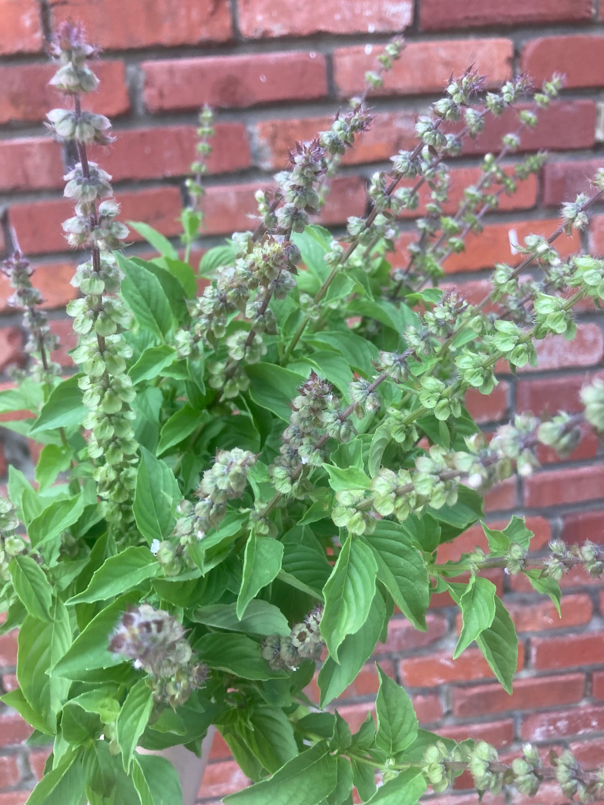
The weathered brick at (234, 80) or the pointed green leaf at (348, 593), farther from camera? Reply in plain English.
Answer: Checking the weathered brick at (234, 80) against the pointed green leaf at (348, 593), the farther from the camera turns out to be the weathered brick.
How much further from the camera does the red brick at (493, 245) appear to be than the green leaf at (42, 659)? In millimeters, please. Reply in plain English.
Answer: Subtracting the depth of the green leaf at (42, 659) from that of the red brick at (493, 245) gives 372 millimetres.
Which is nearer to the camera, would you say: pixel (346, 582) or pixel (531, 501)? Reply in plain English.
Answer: Between pixel (531, 501) and pixel (346, 582), the nearer to the camera turns out to be pixel (346, 582).
